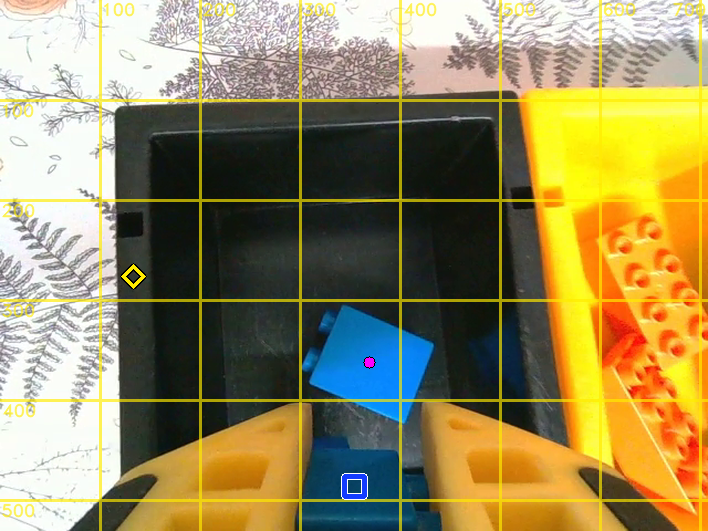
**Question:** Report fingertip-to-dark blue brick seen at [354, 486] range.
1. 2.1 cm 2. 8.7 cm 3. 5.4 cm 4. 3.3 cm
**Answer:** 1.

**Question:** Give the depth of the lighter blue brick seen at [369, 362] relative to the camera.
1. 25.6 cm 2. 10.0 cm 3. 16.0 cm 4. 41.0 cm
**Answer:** 3.

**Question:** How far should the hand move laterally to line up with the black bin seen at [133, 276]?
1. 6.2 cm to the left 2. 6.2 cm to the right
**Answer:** 1.

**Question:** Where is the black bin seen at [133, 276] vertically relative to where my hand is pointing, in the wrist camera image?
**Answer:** 1.9 cm up.

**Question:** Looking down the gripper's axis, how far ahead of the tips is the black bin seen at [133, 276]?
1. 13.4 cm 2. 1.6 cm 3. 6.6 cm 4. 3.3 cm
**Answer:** 4.

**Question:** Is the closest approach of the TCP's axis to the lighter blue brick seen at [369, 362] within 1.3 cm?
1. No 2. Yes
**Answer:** 1.

